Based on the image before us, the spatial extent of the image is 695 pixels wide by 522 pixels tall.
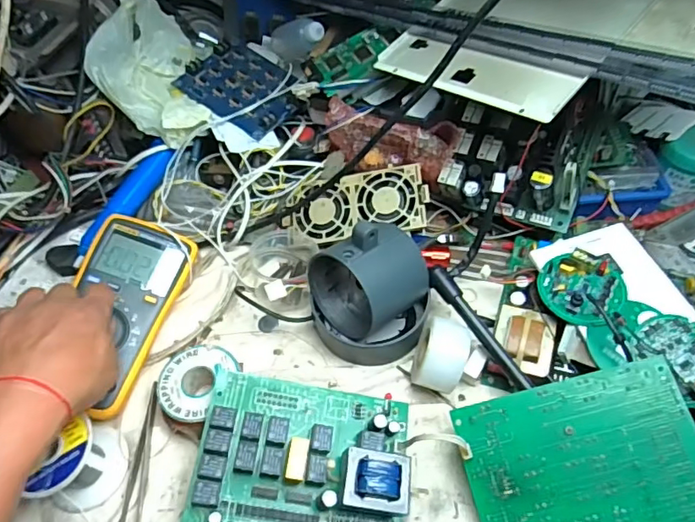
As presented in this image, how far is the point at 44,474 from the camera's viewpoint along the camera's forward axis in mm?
377

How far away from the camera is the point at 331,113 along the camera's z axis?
531mm

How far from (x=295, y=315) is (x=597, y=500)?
0.950 ft

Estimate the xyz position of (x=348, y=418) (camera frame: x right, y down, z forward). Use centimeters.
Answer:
(0.1, 12.7, 43.9)

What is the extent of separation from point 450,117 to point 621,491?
13.33 inches

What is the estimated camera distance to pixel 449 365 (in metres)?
0.44

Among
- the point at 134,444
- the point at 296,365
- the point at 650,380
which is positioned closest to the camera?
the point at 650,380

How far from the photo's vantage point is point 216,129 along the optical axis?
22.68 inches

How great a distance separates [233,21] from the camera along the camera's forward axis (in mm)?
670

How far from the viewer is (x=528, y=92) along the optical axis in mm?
432

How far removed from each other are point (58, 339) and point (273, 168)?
26.8 centimetres

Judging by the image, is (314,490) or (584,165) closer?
(314,490)

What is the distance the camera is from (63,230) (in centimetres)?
57.8

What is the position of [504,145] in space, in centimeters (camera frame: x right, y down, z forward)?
(15.0, -11.0, 51.9)

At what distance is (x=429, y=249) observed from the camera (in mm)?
544

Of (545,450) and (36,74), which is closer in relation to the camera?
(545,450)

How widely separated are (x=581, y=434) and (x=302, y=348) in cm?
24.1

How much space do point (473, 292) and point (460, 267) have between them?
3.2 cm

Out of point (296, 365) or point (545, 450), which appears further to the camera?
point (296, 365)

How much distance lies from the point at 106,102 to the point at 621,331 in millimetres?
564

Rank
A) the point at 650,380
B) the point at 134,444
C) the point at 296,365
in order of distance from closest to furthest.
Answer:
the point at 650,380
the point at 134,444
the point at 296,365

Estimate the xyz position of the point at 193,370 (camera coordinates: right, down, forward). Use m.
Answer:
(-0.131, 0.093, 0.462)

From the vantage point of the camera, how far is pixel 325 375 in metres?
0.48
